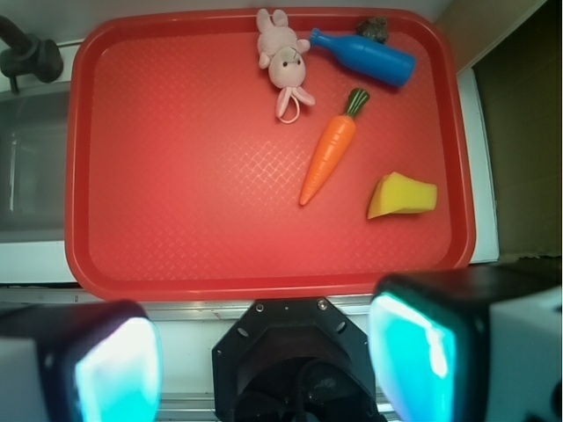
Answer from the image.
**Depth estimate for the orange toy carrot at pixel (330, 156), please. Answer in a sentence.**
The range from the camera to the orange toy carrot at pixel (330, 156) is 26.7 cm.

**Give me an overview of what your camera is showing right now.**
I'm looking down at a tray with a few small items on it, mostly towards the right side. There is a plush bunny, a toy bottle, a carrot, a yellow wedge-shaped piece and a small dark rocky lump. My gripper's fingers are at the bottom of the view, and much of the left part of the tray is empty.

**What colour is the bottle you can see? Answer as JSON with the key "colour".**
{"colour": "blue"}

**is the blue toy bottle at pixel (369, 57) further away than 60 cm from cam**
no

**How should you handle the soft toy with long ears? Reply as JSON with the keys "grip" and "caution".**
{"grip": "close gently around the body or head", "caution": "avoid snagging the loop near the ears"}

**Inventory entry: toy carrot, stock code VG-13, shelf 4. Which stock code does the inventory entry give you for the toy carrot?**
Stock code VG-13

**How far is the point at (362, 342) from me, looking through this camera? Answer in a sentence.**
The point at (362, 342) appears at a camera distance of 26.7 cm.

